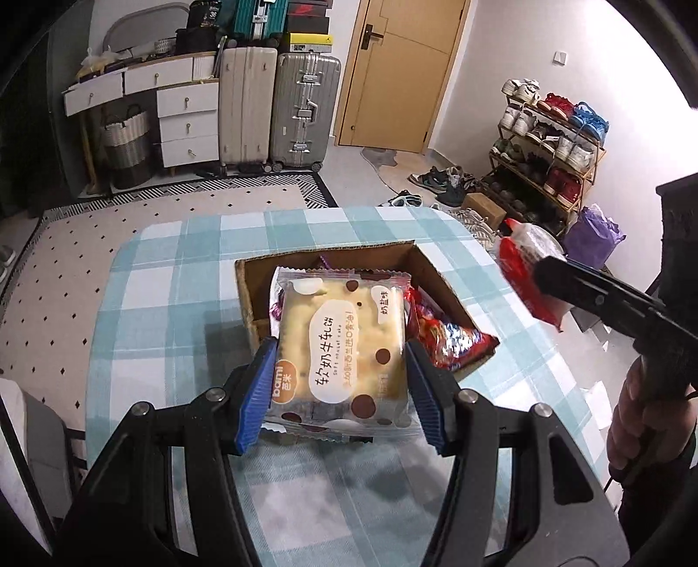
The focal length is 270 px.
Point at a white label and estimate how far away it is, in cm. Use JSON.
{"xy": [335, 322], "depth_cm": 11.8}
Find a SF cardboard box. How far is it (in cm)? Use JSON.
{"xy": [398, 257], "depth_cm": 31.6}
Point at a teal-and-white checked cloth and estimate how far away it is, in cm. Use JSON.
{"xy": [318, 503], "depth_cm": 18.9}
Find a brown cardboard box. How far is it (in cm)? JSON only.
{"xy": [480, 203], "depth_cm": 170.5}
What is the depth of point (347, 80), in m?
2.043
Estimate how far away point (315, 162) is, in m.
1.804
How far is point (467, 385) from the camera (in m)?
0.310
